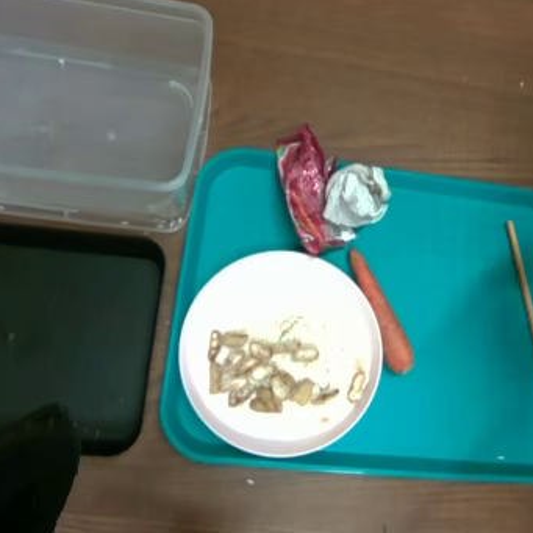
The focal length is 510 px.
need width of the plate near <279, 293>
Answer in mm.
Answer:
185 millimeters
